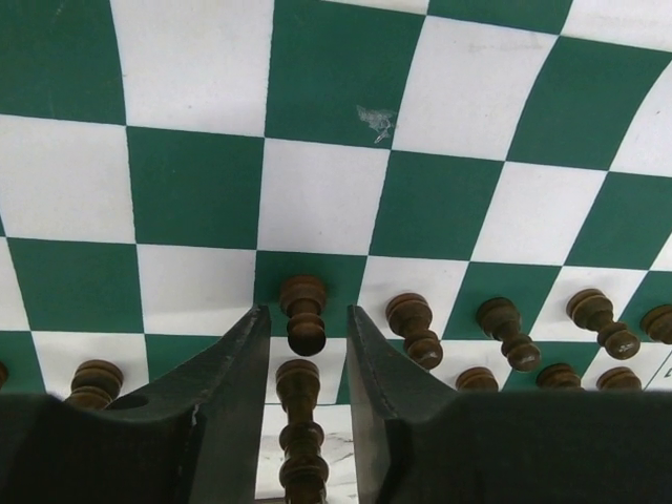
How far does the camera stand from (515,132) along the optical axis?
0.449ft

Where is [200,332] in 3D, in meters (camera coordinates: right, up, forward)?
(-0.049, -0.029, 0.161)

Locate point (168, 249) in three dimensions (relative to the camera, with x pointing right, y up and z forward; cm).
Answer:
(-5.3, 0.1, 14.2)

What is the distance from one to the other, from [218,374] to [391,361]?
3.5 cm

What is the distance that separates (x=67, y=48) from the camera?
11.0 cm

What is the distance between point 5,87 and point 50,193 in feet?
0.096

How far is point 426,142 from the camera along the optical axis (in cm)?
13.5

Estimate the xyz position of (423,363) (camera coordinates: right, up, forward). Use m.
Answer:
(0.028, -0.036, 0.147)

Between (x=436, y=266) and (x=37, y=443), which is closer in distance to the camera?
(x=37, y=443)

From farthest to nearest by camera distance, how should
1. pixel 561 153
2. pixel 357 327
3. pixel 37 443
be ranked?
1. pixel 561 153
2. pixel 357 327
3. pixel 37 443

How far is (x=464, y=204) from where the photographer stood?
0.148 m

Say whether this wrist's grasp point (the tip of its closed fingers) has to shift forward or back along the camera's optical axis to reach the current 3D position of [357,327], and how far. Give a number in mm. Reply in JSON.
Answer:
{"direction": "back", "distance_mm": 29}

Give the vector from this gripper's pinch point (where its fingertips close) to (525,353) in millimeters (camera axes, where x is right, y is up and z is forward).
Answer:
(73, -14, 4)

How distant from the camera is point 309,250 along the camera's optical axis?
0.149 meters

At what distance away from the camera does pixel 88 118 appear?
119 mm

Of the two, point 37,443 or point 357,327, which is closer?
point 37,443

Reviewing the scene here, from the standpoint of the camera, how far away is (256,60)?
117 millimetres

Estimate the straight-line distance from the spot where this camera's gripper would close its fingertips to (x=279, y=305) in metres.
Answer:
0.011

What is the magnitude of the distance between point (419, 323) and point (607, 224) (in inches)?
2.95

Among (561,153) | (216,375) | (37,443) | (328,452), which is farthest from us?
(328,452)

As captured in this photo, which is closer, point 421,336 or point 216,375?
point 216,375

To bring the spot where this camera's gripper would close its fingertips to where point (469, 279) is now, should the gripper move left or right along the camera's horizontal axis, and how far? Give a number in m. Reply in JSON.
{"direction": "right", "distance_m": 0.057}

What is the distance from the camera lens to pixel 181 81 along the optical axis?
117 millimetres

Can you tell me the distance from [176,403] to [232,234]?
7.8cm

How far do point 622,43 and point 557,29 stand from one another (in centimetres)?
2.1

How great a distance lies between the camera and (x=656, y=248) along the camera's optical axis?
16.8 centimetres

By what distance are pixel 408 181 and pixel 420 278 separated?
0.126 feet
